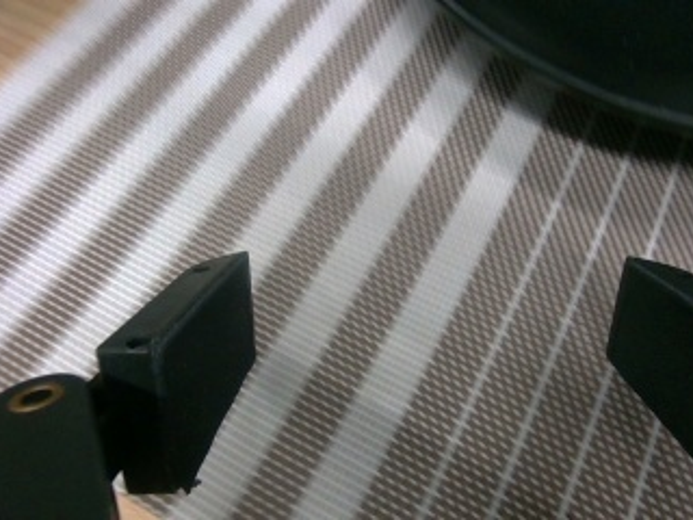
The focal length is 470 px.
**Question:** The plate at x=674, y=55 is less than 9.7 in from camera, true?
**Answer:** Yes

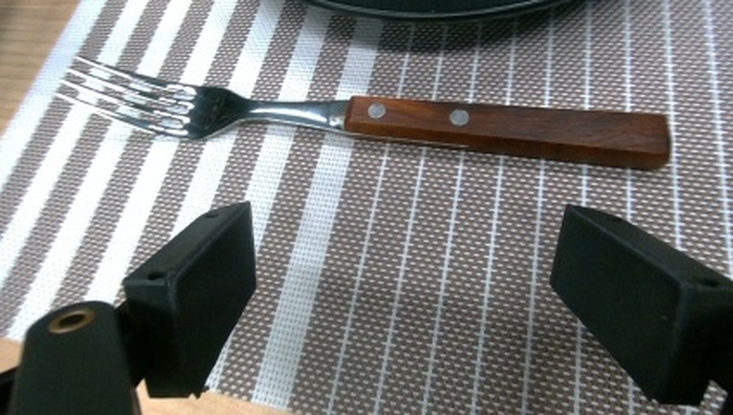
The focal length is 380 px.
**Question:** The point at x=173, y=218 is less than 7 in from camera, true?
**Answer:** Yes

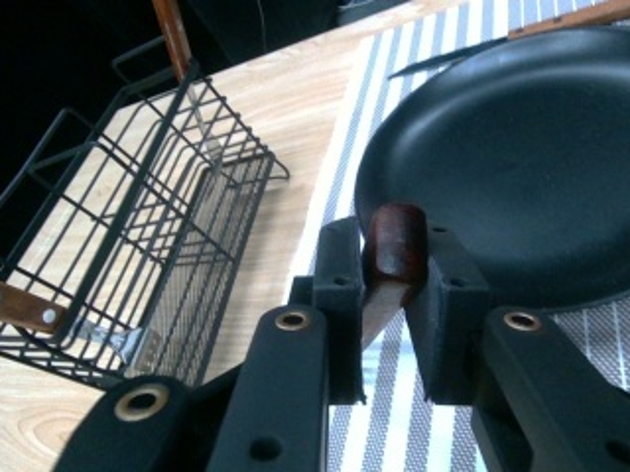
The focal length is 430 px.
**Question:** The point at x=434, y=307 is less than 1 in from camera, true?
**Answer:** No

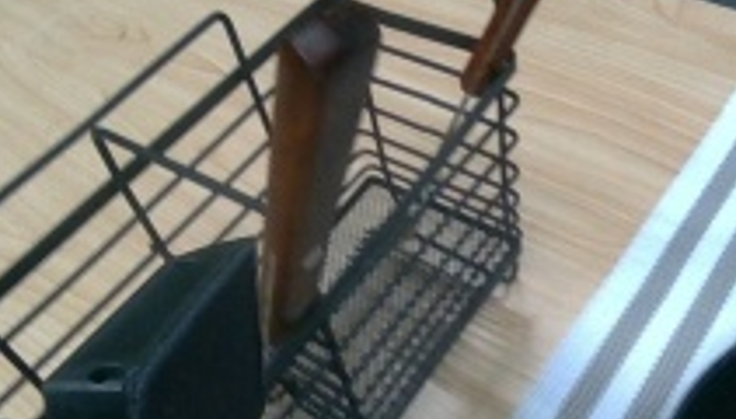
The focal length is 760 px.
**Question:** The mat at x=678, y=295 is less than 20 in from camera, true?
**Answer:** Yes

